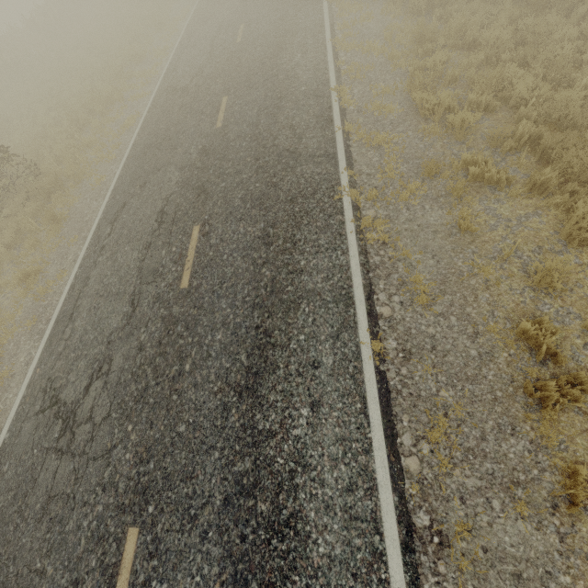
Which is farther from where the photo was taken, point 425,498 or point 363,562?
point 425,498

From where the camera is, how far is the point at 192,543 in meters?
4.03

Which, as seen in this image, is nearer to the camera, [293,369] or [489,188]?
[293,369]

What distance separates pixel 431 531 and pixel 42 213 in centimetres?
1351

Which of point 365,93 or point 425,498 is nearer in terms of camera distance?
point 425,498

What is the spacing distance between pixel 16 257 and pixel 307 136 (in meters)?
9.55

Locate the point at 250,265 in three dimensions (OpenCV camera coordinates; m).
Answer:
(-0.91, -0.59, 6.16)

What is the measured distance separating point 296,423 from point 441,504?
2.11 meters

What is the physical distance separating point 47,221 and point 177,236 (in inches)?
231

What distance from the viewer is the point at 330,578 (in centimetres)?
354

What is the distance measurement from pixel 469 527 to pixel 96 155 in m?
14.7

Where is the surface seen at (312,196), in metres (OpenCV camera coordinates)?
(0.43, -2.25, 6.75)

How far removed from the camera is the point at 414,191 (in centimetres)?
624

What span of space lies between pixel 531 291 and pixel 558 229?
142 centimetres

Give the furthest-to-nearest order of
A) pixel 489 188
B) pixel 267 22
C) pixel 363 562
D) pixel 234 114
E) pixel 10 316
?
pixel 267 22 > pixel 234 114 > pixel 10 316 > pixel 489 188 > pixel 363 562

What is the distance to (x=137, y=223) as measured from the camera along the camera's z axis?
7957mm

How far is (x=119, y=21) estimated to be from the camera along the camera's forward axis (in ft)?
63.6

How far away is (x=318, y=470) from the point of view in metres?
4.11

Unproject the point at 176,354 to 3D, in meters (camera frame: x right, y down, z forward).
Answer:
(-2.22, 1.14, 5.56)

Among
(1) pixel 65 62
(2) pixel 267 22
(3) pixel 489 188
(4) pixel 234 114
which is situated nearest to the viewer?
(3) pixel 489 188

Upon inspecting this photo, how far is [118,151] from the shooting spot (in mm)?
10859

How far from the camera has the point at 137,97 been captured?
1275cm

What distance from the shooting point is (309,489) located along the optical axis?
402 cm
